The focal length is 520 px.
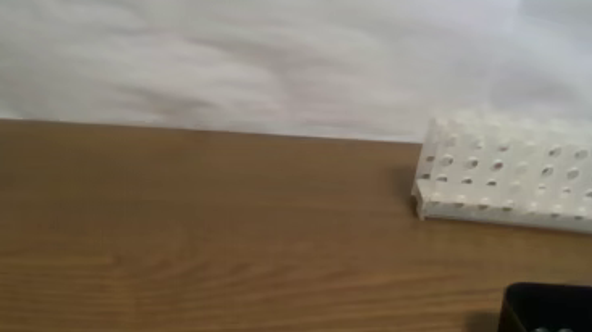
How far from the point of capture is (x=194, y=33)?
580 mm

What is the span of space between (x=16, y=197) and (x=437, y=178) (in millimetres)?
379

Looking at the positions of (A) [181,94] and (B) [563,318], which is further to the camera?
(A) [181,94]

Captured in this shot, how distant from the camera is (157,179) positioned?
1.668ft

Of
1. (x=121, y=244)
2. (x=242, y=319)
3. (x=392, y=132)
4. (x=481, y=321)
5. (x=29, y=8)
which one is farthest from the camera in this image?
(x=392, y=132)

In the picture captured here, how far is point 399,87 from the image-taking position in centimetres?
62.5

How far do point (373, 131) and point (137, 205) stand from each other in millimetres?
311

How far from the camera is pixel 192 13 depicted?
571 mm

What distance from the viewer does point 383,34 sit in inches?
23.49

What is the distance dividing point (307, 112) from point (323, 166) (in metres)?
0.090

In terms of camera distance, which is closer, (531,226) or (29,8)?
(531,226)

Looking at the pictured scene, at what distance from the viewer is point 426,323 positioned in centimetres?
36.9

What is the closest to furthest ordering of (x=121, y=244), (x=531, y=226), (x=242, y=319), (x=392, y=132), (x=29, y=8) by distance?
(x=242, y=319)
(x=121, y=244)
(x=531, y=226)
(x=29, y=8)
(x=392, y=132)

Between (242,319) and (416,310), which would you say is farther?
(416,310)

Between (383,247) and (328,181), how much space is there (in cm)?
11.6

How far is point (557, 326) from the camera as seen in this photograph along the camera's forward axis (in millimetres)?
355

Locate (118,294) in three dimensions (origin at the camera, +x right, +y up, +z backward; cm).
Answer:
(-12.6, -9.1, -35.6)

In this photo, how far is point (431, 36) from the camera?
1.974ft

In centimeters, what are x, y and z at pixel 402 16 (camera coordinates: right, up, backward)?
(11.3, 16.0, -58.9)

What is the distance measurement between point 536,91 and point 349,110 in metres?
0.216

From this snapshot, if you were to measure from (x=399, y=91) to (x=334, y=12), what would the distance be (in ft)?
0.393

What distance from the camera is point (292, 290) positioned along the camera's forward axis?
0.382m

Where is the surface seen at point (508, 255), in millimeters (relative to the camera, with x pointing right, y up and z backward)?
(180, -77, -458)
